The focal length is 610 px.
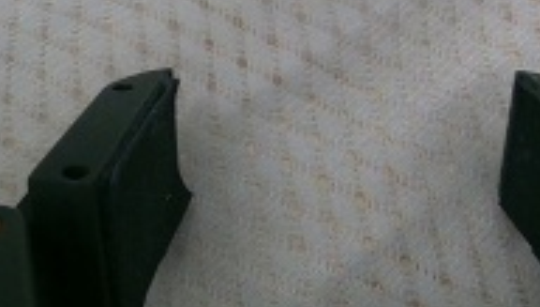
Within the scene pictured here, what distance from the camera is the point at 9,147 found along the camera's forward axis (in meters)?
0.10

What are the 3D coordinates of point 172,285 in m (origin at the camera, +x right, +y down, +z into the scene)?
(-0.016, 0.022, 0.103)

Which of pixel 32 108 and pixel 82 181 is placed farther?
pixel 32 108

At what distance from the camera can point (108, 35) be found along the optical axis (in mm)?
107

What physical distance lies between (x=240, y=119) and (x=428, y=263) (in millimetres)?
42

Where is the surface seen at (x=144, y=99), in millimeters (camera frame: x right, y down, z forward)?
(-17, -8, 87)

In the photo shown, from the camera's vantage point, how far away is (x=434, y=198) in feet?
0.36

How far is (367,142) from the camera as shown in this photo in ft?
0.37

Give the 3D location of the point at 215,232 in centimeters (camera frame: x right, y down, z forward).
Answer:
(-0.9, 1.3, 10.5)

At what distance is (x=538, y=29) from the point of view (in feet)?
0.38

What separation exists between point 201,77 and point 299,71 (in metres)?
0.02

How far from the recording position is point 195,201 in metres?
0.11

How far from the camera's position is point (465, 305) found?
102 mm

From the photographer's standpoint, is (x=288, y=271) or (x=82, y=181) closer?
(x=82, y=181)

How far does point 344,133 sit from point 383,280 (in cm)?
2.7

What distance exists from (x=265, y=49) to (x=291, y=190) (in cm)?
2.8

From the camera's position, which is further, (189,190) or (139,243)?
(189,190)

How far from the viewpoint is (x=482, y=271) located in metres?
0.10

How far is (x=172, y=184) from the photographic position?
3.62 inches

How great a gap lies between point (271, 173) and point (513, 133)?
0.04 m
